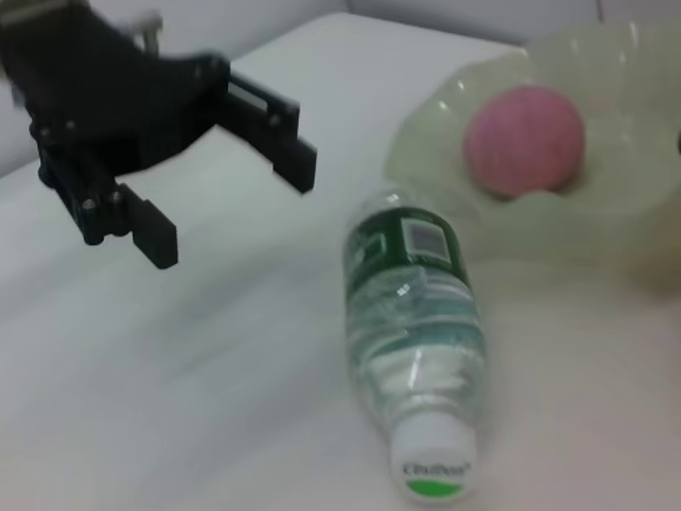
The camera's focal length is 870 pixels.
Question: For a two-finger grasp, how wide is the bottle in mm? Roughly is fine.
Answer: 58 millimetres

